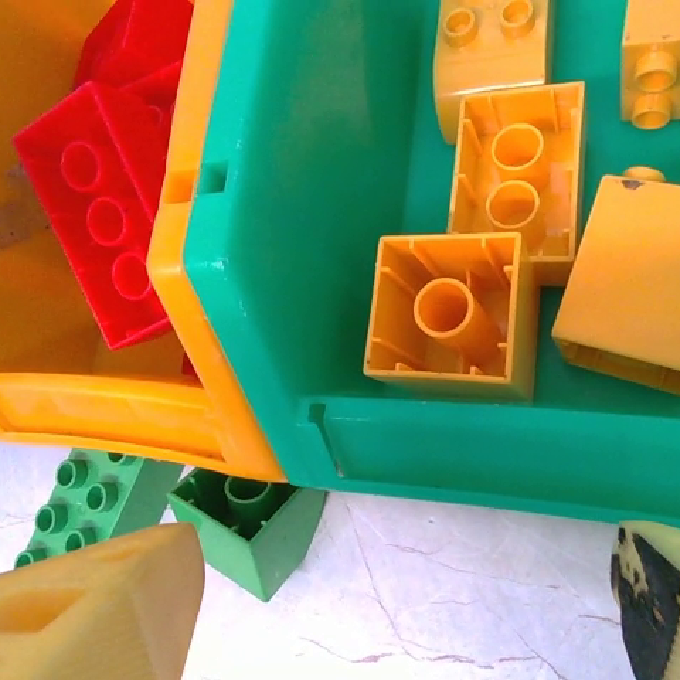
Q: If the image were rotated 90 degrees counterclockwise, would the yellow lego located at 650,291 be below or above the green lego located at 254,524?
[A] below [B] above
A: [B] above
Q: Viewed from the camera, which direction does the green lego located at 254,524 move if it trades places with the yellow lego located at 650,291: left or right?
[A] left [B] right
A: [B] right
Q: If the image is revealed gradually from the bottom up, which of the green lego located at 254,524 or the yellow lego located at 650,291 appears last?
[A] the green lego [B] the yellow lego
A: [B] the yellow lego
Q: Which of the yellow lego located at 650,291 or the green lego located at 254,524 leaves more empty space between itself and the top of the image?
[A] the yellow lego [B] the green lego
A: [B] the green lego
